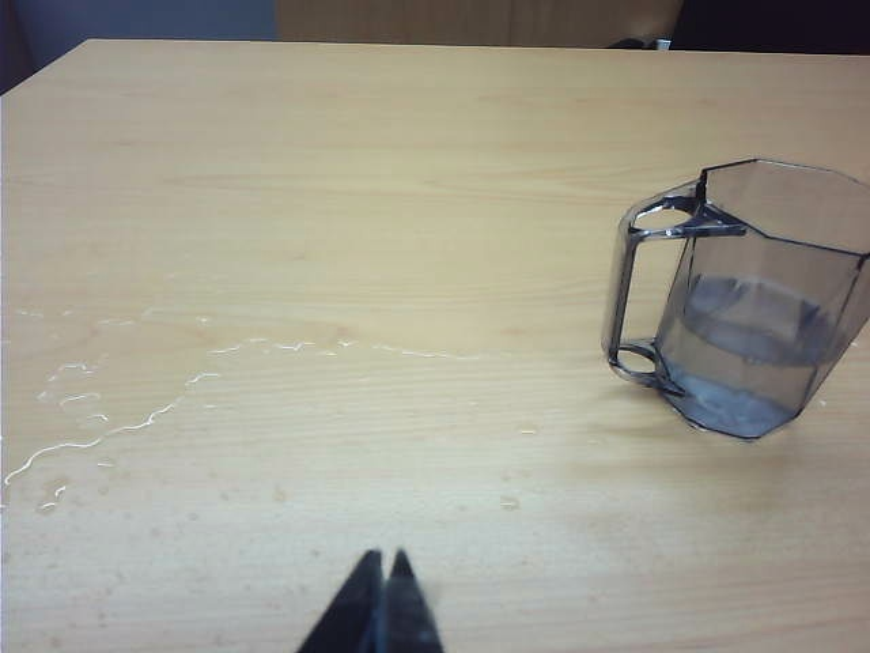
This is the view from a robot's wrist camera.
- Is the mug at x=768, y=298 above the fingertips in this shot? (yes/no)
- yes
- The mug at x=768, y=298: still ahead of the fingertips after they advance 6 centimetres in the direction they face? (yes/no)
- yes
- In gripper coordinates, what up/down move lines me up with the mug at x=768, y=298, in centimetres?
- 2 centimetres down
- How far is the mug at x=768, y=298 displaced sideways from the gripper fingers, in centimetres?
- 13 centimetres to the right
